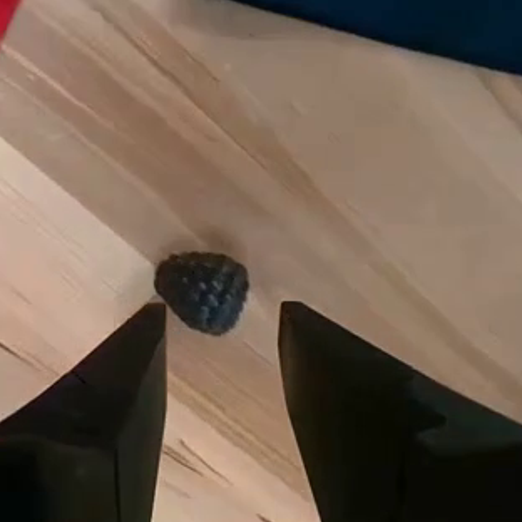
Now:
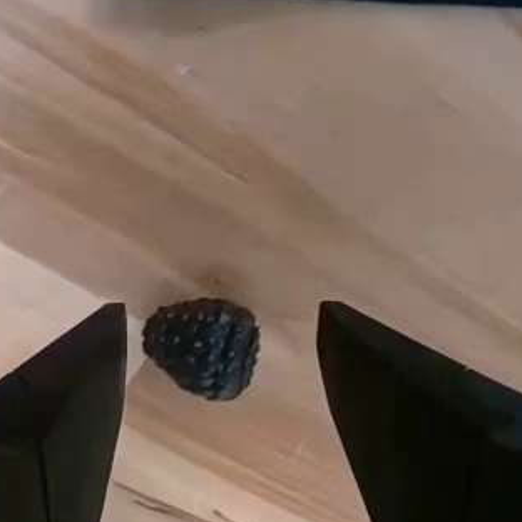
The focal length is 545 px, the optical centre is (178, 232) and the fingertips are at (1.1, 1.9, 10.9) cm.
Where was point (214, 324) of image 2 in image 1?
[217, 272]
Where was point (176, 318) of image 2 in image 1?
[184, 263]
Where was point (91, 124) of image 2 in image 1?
[148, 98]
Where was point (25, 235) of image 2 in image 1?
[72, 176]
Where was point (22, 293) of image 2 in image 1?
[58, 224]
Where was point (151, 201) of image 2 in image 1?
[183, 169]
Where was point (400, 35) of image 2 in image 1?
[395, 70]
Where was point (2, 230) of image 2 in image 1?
[54, 168]
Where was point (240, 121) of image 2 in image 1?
[265, 116]
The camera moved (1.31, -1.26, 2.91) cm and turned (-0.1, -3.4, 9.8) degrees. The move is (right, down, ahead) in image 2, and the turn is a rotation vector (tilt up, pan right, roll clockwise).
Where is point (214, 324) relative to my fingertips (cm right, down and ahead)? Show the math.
Same point in image 1: (217, 272)
Lens distortion: small
Without the rotation = (217, 272) rotated by (0.1, 3.4, -9.8) degrees = (256, 261)
Shift in y = 261 - 324 = -63 px
Pixels from centre = 261 - 232 = 29 px
Depth = (focal length × move down - pixels from centre × move ahead) / shift = (545 × (-1.26) - 29 × 2.91) / (-63) = (-686.7 - 84.39) / (-63) = -771.09 / (-63) = 12.2 cm
Right of the camera = (x - centre x) × depth / focal length = (214 - 178) × 12.2 / 545 = 0.8 cm
Down from the camera = (y - centre y) × depth / focal length = (324 - 232) × 12.2 / 545 = 2.1 cm
Offset = (right, down, depth) - fingertips = (0.8, 2.1, 12.2) - (1.1, 1.9, 10.9) = (-0.3, 0.2, 1.3) cm
Would the fingertips close on that exact spot? maybe
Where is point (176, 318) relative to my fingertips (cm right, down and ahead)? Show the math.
Same point in image 1: (184, 263)
Lens distortion: small
Without the rotation = (184, 263) rotated by (0.1, 3.4, -9.8) degrees = (221, 258)
Shift in y = 258 - 318 = -60 px
Pixels from centre = 258 - 232 = 26 px
Depth = (focal length × move down - pixels from centre × move ahead) / shift = (545 × (-1.26) - 26 × 2.91) / (-60) = (-686.7 - 75.66) / (-60) = -762.36 / (-60) = 12.7 cm
Right of the camera = (x - centre x) × depth / focal length = (176 - 178) × 12.7 / 545 = 0.0 cm
Down from the camera = (y - centre y) × depth / focal length = (318 - 232) × 12.7 / 545 = 2.0 cm
Offset = (right, down, depth) - fingertips = (0.0, 2.0, 12.7) - (1.1, 1.9, 10.9) = (-1.1, 0.1, 1.8) cm
Would the fingertips close on that exact spot? no
